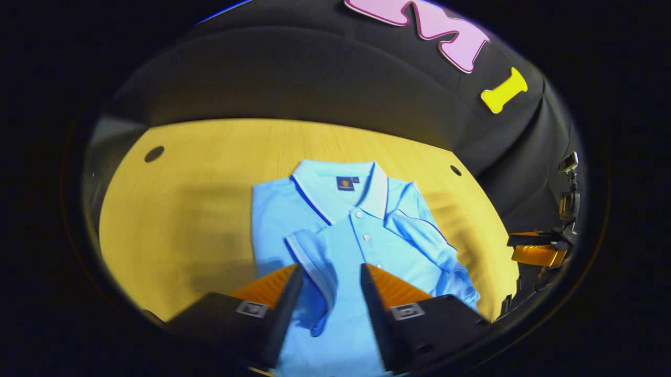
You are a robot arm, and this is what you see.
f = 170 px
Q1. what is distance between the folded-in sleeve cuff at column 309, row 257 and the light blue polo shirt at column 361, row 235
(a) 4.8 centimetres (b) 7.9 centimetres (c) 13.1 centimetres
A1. (b)

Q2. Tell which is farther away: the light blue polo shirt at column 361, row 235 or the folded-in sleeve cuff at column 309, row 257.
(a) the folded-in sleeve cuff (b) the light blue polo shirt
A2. (b)

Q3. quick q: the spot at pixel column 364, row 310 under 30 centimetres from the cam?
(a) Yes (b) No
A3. (a)

